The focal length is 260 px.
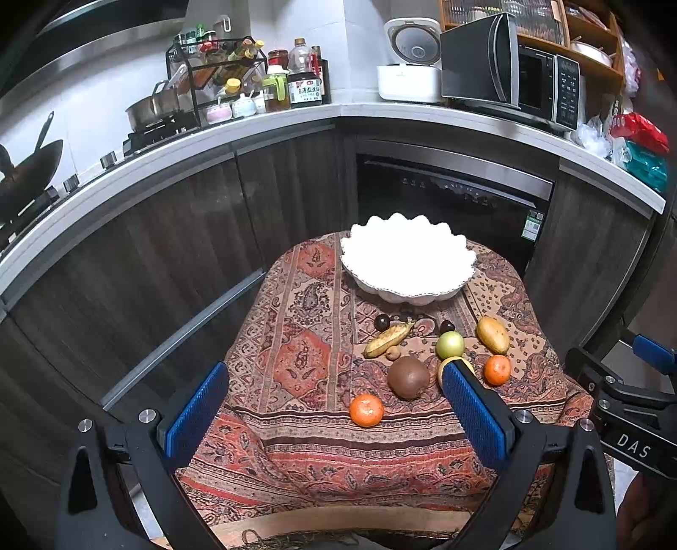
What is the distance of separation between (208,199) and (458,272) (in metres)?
0.551

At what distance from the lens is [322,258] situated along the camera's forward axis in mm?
625

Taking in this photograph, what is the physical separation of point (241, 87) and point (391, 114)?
54.4 cm

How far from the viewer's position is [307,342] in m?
0.440

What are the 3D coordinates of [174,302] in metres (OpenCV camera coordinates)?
(-0.362, 0.033, 0.510)

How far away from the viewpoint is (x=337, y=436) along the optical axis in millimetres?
312

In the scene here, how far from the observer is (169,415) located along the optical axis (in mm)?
66

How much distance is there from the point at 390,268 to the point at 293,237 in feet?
1.072

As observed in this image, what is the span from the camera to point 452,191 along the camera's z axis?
24.93 inches

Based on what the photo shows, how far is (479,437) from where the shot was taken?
7.0 cm

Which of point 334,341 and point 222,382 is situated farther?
point 334,341

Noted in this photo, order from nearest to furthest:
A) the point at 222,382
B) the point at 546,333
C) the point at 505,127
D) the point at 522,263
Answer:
the point at 222,382
the point at 505,127
the point at 522,263
the point at 546,333

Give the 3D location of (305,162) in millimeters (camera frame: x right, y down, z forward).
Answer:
(-82, -350, 669)

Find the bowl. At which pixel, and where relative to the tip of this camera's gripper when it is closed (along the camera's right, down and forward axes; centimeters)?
(406, 258), offset (16.7, -10.2, 45.7)

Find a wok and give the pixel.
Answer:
(26,169)

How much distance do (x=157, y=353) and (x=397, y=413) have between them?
0.538 meters

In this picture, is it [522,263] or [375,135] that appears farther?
[375,135]

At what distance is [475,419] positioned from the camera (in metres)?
0.075

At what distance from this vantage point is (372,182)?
0.787m
